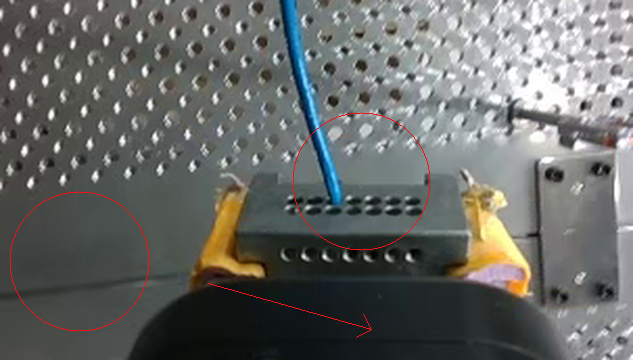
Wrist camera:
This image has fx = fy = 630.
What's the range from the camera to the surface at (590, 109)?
Approx. 410 millimetres
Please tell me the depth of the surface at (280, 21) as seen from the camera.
Approx. 403 millimetres
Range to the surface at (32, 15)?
Approx. 403 millimetres
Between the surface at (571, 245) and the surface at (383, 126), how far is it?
Approx. 155 millimetres
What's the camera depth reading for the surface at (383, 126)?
Approx. 417 millimetres
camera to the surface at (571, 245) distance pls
Approx. 425 millimetres
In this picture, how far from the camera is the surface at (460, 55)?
Approx. 408 millimetres
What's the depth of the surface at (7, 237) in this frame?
Approx. 436 millimetres
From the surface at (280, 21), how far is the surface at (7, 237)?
Approx. 233 millimetres
